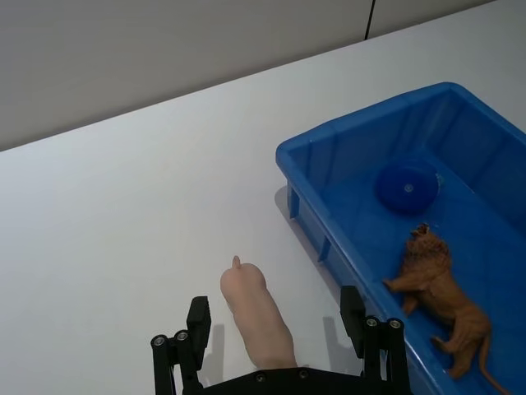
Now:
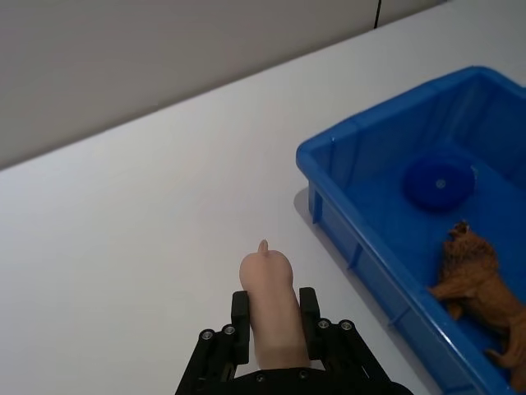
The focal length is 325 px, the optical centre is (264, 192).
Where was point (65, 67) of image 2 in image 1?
[66, 57]
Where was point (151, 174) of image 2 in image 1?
[143, 164]
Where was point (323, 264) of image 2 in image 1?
[296, 256]
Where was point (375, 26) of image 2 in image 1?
[366, 37]
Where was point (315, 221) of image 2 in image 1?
[292, 216]
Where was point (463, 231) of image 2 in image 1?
[424, 232]
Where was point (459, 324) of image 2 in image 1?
[411, 316]
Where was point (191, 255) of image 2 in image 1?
[176, 241]
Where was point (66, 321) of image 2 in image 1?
[55, 295]
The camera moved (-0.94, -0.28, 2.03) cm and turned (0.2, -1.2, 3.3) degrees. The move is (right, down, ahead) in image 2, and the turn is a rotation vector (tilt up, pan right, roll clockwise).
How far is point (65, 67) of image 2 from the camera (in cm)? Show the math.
In image 1: (66, 57)
Lens distortion: small
Corrected for the turn = (66, 57) rotated by (-0.2, 1.2, -3.3) degrees = (68, 71)
Disparity in y = 71 - 67 = 4 px, too small to triangulate
Depth by eye ≈ 28.6 cm
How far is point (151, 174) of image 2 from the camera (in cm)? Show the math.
In image 1: (143, 164)
Lens distortion: small
Corrected for the turn = (143, 164) rotated by (-0.2, 1.2, -3.3) degrees = (149, 172)
Disparity in x = 149 - 151 = -2 px, too small to triangulate
Depth by eye ≈ 29.2 cm
